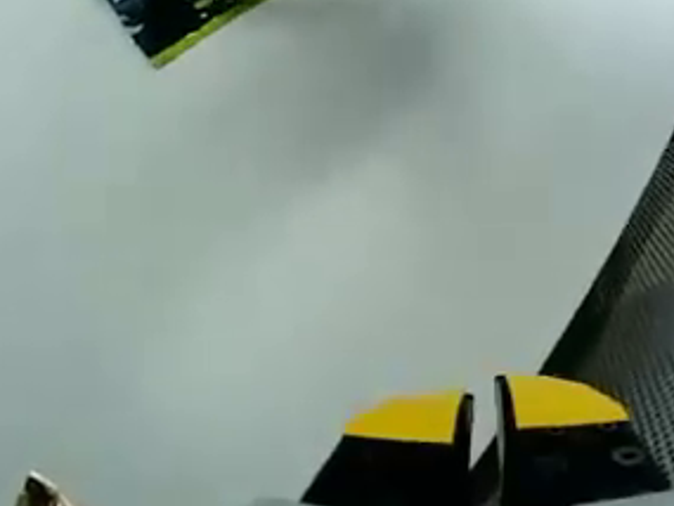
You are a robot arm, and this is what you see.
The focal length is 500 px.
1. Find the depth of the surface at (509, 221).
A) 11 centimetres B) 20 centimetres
B) 20 centimetres
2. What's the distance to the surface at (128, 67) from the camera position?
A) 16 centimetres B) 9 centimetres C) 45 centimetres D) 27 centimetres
D) 27 centimetres
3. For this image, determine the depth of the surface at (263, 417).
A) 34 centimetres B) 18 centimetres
B) 18 centimetres
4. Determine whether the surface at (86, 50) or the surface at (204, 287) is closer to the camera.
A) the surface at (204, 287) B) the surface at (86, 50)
A) the surface at (204, 287)
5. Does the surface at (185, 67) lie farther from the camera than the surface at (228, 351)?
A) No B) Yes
B) Yes
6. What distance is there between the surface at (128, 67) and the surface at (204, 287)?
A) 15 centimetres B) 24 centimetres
A) 15 centimetres
